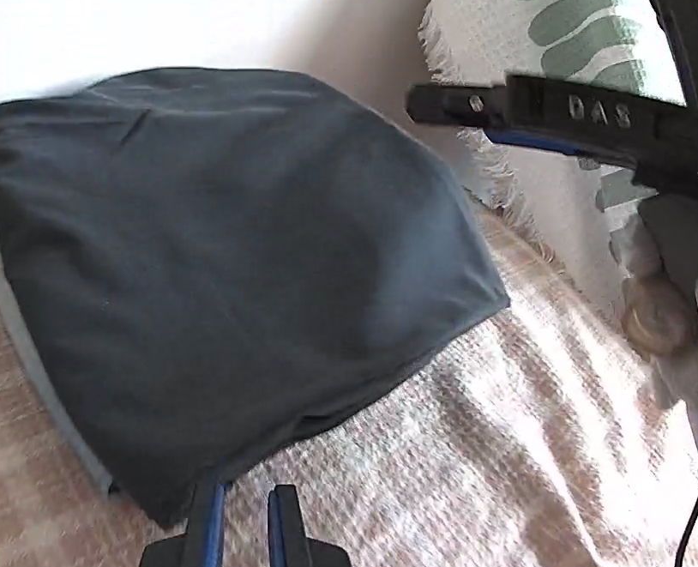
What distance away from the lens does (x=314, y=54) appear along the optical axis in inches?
20.22

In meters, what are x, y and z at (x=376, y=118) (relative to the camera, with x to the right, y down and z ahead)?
(0.021, -0.105, 0.331)

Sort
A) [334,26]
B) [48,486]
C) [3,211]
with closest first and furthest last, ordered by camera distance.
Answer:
[48,486] → [3,211] → [334,26]

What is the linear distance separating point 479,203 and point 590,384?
0.689ft

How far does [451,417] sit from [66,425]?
0.20 meters

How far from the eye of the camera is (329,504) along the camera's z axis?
0.22 m

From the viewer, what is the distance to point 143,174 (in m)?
0.27

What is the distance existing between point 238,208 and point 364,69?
0.38 metres

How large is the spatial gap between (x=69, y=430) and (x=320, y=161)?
195 mm

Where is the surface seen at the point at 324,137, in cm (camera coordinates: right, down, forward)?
(-1.2, -8.8, 31.3)

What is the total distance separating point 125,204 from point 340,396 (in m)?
0.14

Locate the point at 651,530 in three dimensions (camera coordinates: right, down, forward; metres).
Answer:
(0.202, 0.143, 0.275)

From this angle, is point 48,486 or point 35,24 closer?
point 48,486

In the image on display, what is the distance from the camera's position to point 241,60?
0.46 m

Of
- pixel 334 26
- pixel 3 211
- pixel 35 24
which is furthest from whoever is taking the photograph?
pixel 334 26

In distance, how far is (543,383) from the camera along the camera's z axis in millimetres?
333

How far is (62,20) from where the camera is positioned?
0.31 meters

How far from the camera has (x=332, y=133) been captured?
0.32m

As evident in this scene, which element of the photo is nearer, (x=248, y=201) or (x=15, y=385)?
(x=15, y=385)

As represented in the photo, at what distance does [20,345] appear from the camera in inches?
8.74

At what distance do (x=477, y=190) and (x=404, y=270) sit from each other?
322 mm

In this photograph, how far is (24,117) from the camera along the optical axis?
0.27m

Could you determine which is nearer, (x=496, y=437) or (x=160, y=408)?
(x=160, y=408)
